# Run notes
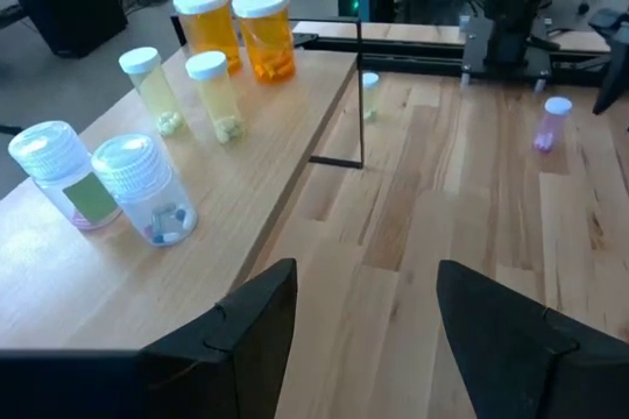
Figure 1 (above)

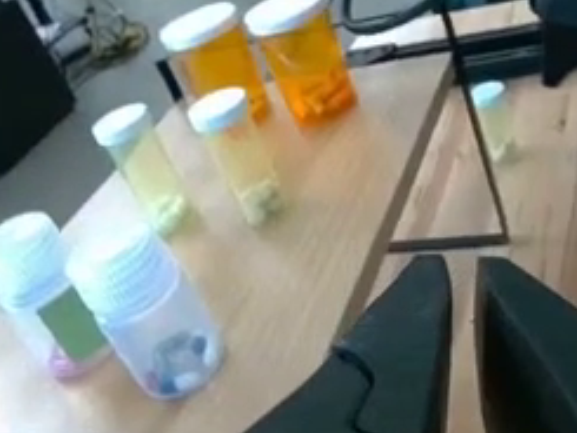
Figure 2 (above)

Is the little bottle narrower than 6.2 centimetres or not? yep
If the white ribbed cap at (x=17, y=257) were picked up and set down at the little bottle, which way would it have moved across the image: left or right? right
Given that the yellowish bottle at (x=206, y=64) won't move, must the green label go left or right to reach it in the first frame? right
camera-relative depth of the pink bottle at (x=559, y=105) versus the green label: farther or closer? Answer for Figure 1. farther
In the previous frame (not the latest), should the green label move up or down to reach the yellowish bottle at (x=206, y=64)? up
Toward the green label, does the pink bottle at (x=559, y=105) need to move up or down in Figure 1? down
